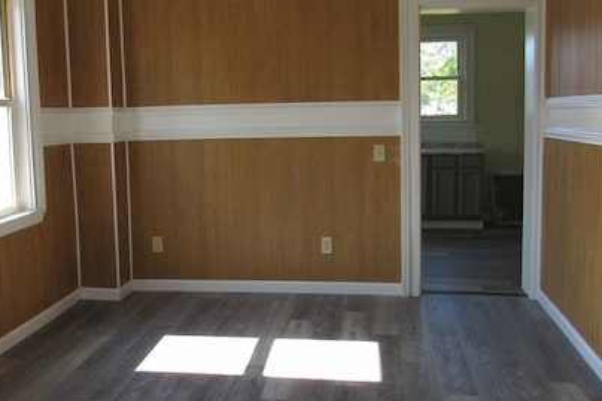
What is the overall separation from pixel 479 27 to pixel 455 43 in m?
0.31

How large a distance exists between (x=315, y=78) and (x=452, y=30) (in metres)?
3.25

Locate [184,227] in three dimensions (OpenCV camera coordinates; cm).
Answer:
(-90, 20, 462)

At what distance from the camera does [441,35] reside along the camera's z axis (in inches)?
275

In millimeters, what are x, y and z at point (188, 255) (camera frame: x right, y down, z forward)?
(-870, 424, 4649)

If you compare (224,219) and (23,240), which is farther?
(224,219)

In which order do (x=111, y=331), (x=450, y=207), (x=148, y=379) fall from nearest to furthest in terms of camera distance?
(x=148, y=379), (x=111, y=331), (x=450, y=207)

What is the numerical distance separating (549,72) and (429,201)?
2.88m

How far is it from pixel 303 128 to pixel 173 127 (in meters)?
0.99

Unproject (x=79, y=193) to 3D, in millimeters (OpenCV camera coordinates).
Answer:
(-1616, -55, 4347)

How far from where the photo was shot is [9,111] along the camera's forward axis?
3.65 metres

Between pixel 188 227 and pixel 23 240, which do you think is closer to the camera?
pixel 23 240

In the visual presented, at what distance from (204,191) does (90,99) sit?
3.51 feet

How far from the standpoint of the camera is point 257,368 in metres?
3.29

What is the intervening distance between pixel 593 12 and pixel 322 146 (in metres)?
1.95

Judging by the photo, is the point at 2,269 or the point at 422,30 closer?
the point at 2,269

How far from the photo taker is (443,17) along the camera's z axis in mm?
6977

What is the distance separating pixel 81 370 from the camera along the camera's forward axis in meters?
3.28

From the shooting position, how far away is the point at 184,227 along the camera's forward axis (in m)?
4.62

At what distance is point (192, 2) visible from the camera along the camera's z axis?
4.36 m

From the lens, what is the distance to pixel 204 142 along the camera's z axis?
14.8 feet

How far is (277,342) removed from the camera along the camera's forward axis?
3.66 metres

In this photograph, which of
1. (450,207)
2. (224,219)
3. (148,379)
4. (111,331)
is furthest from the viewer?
(450,207)
